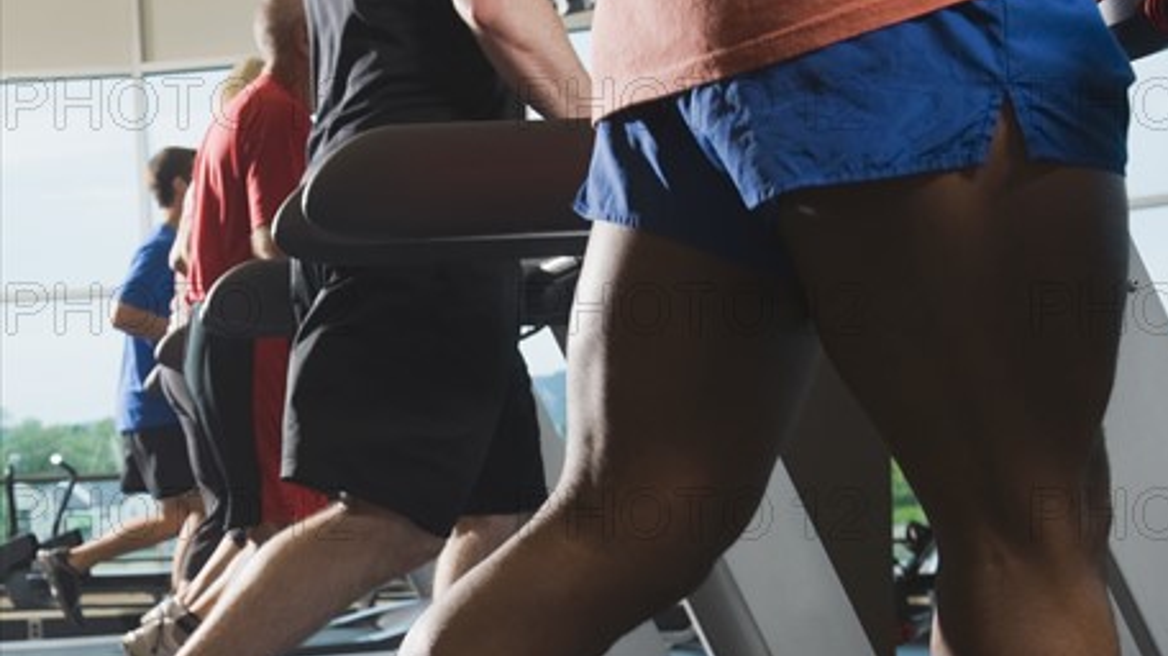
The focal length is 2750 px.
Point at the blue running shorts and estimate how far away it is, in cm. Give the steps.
Location: (864, 119)
Edges: (577, 201), (1120, 52)
Size in pixels = sqrt((1120 - 577)**2 + (201 - 52)**2) = 563 px
Real size ~ 40.1 cm
Distance from the camera = focal length * real size / size in pixels = 2750 * 40.1 / 563 = 195.9 cm
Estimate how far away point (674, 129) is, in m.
2.086
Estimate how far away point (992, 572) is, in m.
2.046
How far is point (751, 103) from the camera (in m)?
1.980
